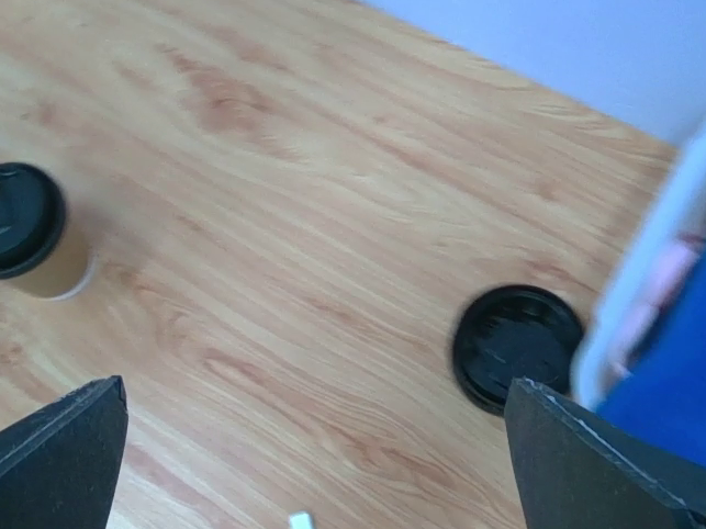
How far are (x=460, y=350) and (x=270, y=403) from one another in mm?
147

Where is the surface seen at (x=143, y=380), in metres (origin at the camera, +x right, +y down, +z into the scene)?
(-0.163, 0.090, 0.538)

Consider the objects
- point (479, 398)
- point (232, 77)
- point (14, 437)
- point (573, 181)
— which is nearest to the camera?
point (14, 437)

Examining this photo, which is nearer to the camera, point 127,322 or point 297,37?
point 127,322

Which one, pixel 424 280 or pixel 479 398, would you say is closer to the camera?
pixel 479 398

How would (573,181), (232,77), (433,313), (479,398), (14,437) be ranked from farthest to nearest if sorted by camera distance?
(232,77), (573,181), (433,313), (479,398), (14,437)

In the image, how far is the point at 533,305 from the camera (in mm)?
501

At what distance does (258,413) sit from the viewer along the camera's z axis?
0.52 metres

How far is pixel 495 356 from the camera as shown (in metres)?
0.50

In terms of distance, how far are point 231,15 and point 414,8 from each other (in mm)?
171

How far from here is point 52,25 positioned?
26.67 inches

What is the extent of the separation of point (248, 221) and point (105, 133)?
0.16 metres

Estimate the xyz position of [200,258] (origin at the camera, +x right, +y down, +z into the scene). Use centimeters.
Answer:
(-12.5, -0.4, 57.6)

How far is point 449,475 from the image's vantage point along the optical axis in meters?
0.50

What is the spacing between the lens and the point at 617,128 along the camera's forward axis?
60.1 centimetres

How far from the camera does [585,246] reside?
1.848 ft

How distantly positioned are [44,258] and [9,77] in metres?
0.27

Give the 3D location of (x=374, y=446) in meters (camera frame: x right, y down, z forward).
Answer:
(0.016, 0.133, 0.511)

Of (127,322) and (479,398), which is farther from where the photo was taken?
(127,322)

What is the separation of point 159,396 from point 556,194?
352mm

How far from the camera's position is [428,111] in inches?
24.32

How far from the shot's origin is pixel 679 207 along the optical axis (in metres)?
0.46

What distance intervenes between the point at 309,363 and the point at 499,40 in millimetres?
310
